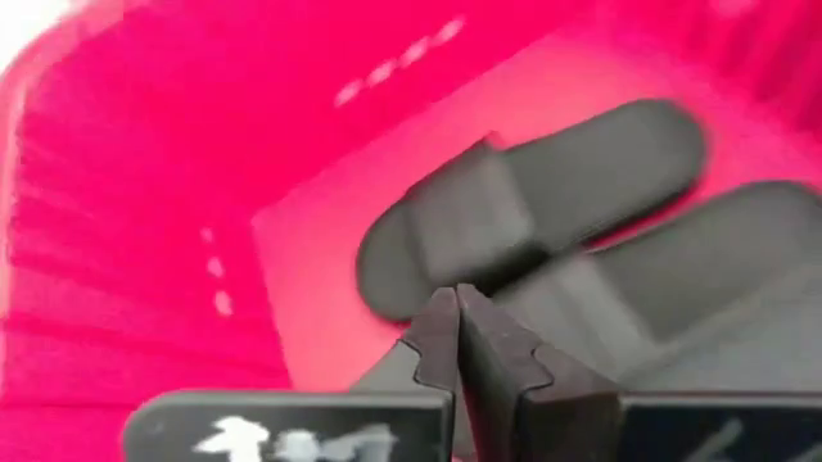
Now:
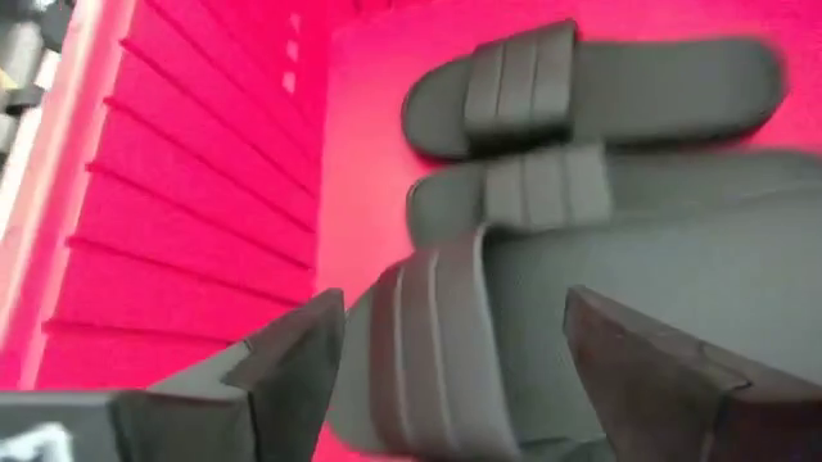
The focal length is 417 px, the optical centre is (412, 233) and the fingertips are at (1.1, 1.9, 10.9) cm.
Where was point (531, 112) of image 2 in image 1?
[495, 244]
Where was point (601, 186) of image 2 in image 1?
[613, 299]
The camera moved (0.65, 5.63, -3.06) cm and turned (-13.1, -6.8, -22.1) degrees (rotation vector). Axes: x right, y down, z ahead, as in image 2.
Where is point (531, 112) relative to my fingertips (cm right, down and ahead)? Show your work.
Same point in image 1: (495, 244)
Lens distortion: small
With the camera's turn undone = (495, 244) rotated by (13.1, 6.8, 22.1) degrees = (556, 191)
Shift in y = 191 - 112 = 79 px
Pixels from centre = 191 - 233 = -42 px
Depth = (focal length · move down - pixels from centre · move ahead) / shift = (417 · 5.63 - (-42) · (-3.06)) / 79 = (2347.71 - 128.52) / 79 = 2219.19 / 79 = 28.1 cm
Right of the camera = (x - centre x) · depth / focal length = (531 - 412) · 28.1 / 417 = 8.0 cm
Down from the camera = (y - centre y) · depth / focal length = (112 - 233) · 28.1 / 417 = -8.2 cm
From the fingertips = (right, down, depth) - fingertips = (8.0, -8.2, 28.1) - (1.1, 1.9, 10.9) = (6.9, -10.1, 17.2) cm
Is that point where the fingertips would close? no
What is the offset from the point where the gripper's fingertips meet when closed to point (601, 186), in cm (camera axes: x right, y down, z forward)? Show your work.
Same point in image 1: (613, 299)
Lens distortion: small
With the camera's turn undone = (613, 299) rotated by (13.1, 6.8, 22.1) degrees = (646, 289)
Shift in y = 289 - 186 = 103 px
Pixels from centre = 289 - 233 = 56 px
Depth = (focal length · move down - pixels from centre · move ahead) / shift = (417 · 5.63 - 56 · (-3.06)) / 103 = (2347.71 - (-171.36)) / 103 = 2519.07 / 103 = 24.5 cm
Right of the camera = (x - centre x) · depth / focal length = (601 - 412) · 24.5 / 417 = 11.1 cm
Down from the camera = (y - centre y) · depth / focal length = (186 - 233) · 24.5 / 417 = -2.8 cm
From the fingertips = (right, down, depth) - fingertips = (11.1, -2.8, 24.5) - (1.1, 1.9, 10.9) = (10.0, -4.7, 13.6) cm
Is that point where the fingertips would close? no
